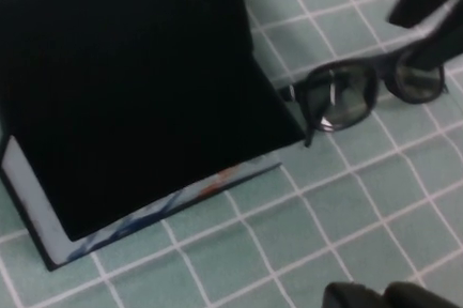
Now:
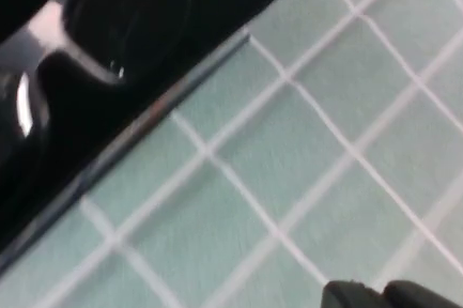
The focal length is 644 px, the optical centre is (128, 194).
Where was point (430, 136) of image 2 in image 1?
[382, 253]
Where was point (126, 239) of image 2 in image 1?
[183, 248]
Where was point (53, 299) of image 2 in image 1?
[135, 265]
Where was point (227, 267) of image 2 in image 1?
[238, 283]
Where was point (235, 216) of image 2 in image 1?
[250, 257]
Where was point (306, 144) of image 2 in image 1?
[302, 233]
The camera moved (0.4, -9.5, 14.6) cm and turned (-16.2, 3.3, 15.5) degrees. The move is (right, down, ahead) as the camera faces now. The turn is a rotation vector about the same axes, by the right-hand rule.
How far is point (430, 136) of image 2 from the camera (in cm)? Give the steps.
Match in image 1: (382, 253)
Lens distortion: small
With the camera's turn undone = (382, 253) rotated by (16.2, -3.3, -15.5) degrees = (329, 6)
Parallax in y = 6 - 136 = -130 px
Pixels from centre = 6 - 194 = -188 px
Depth = (focal length * move down - pixels from centre * move ahead) / parallax = (644 * (-9.5) - (-188) * 14.6) / (-130) = (-6118 - (-2744.8)) / (-130) = -3373.2 / (-130) = 25.9 cm
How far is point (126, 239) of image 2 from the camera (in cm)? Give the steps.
Match in image 1: (183, 248)
Lens distortion: small
With the camera's turn undone = (183, 248) rotated by (16.2, -3.3, -15.5) degrees = (134, 54)
Parallax in y = 54 - 239 = -185 px
Pixels from centre = 54 - 194 = -140 px
Depth = (focal length * move down - pixels from centre * move ahead) / parallax = (644 * (-9.5) - (-140) * 14.6) / (-185) = (-6118 - (-2044)) / (-185) = -4074 / (-185) = 22.0 cm
